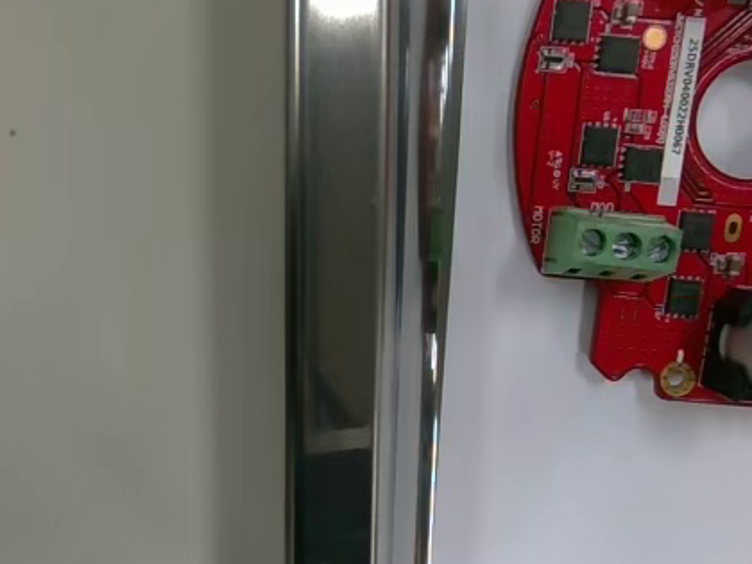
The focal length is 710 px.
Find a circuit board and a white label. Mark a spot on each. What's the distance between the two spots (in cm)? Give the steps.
Circuit board: at (613, 76), depth ≈ 11.3 cm
White label: at (693, 33), depth ≈ 11.3 cm
Offset in the image plane ≈ 1.5 cm
Depth offset = 11.3 - 11.3 = 0.0 cm
Total distance = √(offset in the image plane² + depth offset²) = √(1.5² + 0.0²) = 1.5 cm
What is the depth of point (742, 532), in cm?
13.4
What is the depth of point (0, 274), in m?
0.108
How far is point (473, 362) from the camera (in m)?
0.120
